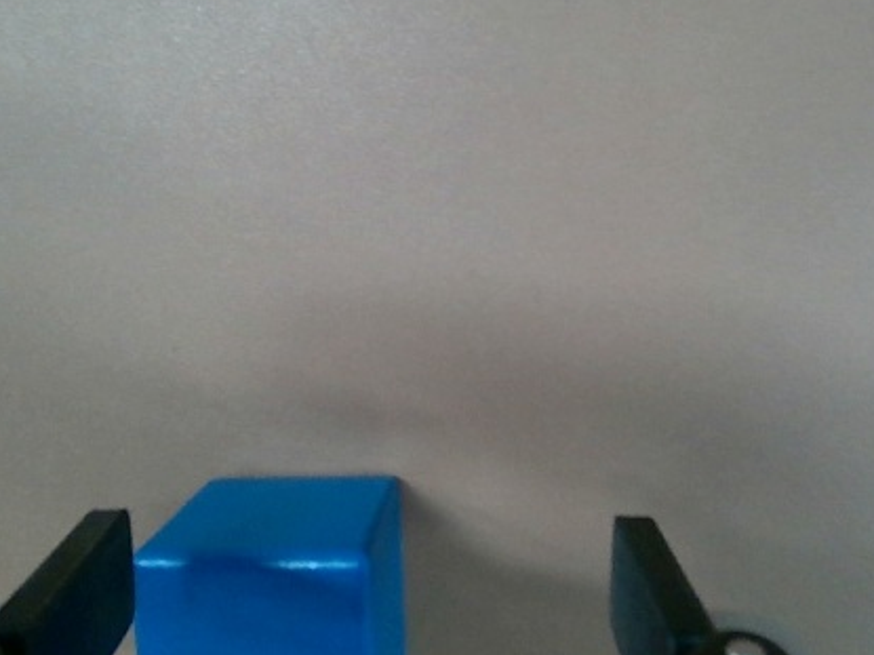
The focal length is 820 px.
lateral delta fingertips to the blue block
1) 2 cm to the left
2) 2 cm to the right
1

